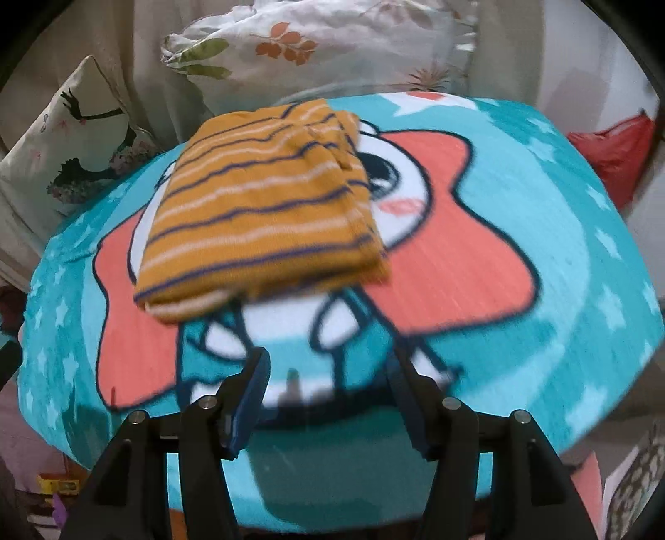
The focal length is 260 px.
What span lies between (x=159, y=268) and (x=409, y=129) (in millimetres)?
306

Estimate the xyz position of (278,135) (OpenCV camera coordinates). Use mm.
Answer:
(-43, -126, 185)

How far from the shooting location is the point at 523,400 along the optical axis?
0.410ft

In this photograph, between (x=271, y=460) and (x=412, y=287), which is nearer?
(x=271, y=460)

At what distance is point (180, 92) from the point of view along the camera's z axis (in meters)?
0.289

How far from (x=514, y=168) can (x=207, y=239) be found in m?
0.321

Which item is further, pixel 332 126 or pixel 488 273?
pixel 332 126

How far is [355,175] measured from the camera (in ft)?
0.620

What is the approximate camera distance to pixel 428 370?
0.149 metres

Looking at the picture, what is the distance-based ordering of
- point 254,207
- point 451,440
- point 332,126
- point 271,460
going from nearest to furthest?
point 451,440
point 271,460
point 254,207
point 332,126

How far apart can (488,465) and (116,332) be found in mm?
343

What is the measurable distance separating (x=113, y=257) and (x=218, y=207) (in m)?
0.218

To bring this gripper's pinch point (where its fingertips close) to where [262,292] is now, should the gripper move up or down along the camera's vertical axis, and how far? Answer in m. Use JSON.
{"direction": "up", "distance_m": 0.031}

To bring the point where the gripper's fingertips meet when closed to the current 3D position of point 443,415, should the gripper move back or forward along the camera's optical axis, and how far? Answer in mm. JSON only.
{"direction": "back", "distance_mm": 61}

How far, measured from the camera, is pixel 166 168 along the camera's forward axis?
1.000 feet

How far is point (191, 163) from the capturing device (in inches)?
7.61

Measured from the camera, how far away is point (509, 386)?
13.2 cm

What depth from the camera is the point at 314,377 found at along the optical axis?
0.158 m

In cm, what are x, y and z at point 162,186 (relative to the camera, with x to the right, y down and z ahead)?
(-23.3, -13.9, 28.3)

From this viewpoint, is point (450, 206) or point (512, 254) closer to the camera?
point (512, 254)

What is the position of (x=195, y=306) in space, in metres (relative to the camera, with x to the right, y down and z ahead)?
(-0.098, 0.015, 0.169)

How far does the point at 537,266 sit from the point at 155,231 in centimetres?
32.2

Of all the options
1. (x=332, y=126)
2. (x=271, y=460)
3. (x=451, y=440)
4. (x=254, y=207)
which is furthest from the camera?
(x=332, y=126)

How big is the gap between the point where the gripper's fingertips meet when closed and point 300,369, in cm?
4.2

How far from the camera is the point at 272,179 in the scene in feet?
0.556

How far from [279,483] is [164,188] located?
35.9 cm

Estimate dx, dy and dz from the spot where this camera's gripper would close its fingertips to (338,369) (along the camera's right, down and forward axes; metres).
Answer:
(0.005, 0.018, 0.029)
